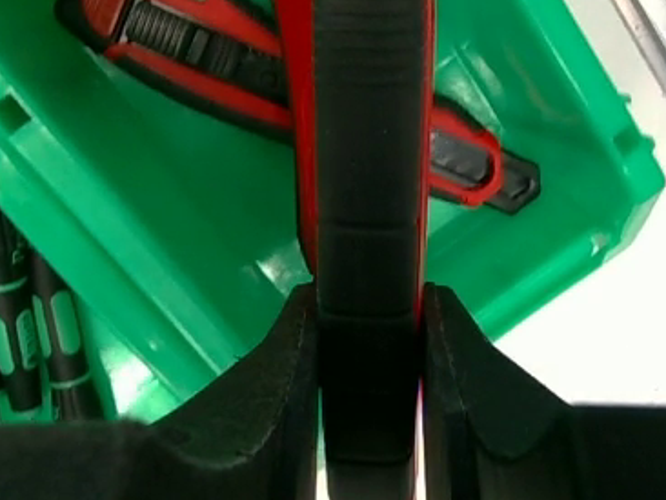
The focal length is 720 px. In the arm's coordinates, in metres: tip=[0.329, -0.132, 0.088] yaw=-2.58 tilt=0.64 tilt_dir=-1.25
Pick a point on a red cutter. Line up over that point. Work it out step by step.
Red cutter: pixel (366, 115)
Going straight down, the gripper lands at: (368, 304)
Offset right in the picture: about -0.006 m
Offset up in the picture: about 0.043 m
Picture right, in the arm's axes = (cos(yaw), sin(yaw)) = (cos(-2.58), sin(-2.58)) = (-0.846, -0.533)
Picture up, in the arm's axes = (-sin(yaw), cos(yaw)) = (0.533, -0.846)
Move = offset right * picture right + offset up * picture up = -0.006 * (-0.846, -0.533) + 0.043 * (0.533, -0.846) = (0.028, -0.033) m
Goal = tip + move = (0.329, -0.132) + (0.028, -0.033) = (0.357, -0.165) m
Distance to move = sqrt(0.028^2 + (-0.033)^2) = 0.043 m
Lined up already (within 0.02 m)? 0.043 >= 0.02, so no
